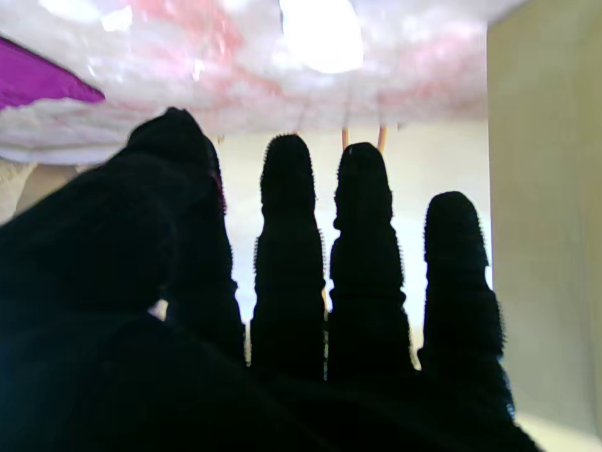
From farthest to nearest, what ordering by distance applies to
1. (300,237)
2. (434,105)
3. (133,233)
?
1. (434,105)
2. (300,237)
3. (133,233)

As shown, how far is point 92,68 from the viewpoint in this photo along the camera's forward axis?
319mm

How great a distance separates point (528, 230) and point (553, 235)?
0.064ft

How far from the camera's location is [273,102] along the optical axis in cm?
38.7

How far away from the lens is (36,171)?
2.826 ft

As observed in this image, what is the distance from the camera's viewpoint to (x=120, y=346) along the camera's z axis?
0.055 meters

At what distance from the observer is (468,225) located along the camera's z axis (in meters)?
0.117

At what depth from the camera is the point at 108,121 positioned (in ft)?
1.590

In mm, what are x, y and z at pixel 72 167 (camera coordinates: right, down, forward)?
(-607, -156, 866)

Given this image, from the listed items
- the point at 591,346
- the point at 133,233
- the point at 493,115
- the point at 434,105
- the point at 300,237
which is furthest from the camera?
the point at 434,105

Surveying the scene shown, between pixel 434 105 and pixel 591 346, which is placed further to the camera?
pixel 434 105

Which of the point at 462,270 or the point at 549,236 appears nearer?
the point at 462,270

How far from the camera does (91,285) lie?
0.058 meters

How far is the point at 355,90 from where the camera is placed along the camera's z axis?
0.350 m

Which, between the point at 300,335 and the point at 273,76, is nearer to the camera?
the point at 300,335

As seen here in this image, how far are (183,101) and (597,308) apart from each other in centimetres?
40.2

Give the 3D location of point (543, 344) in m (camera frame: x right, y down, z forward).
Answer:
(0.139, 0.068, 0.205)

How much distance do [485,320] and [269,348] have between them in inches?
2.84

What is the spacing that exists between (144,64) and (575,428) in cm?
40.6

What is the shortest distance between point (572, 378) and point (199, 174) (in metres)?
0.216

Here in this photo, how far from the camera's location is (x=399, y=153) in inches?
21.65

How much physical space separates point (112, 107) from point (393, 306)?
454 millimetres

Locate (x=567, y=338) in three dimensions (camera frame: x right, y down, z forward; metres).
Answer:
(0.142, 0.060, 0.191)
